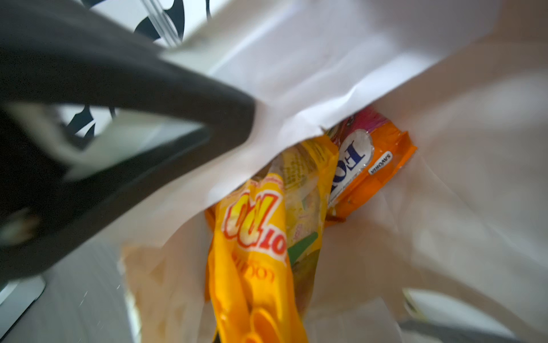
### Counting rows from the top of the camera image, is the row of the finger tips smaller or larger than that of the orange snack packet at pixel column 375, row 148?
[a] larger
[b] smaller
[a]

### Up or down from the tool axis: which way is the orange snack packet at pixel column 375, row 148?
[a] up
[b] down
[a]

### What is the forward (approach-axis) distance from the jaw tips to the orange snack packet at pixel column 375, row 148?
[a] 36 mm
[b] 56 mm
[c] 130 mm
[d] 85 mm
[d]

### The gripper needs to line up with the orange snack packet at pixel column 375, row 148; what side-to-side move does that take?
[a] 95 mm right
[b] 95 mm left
[a]

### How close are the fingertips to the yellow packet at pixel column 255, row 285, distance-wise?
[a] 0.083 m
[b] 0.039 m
[b]

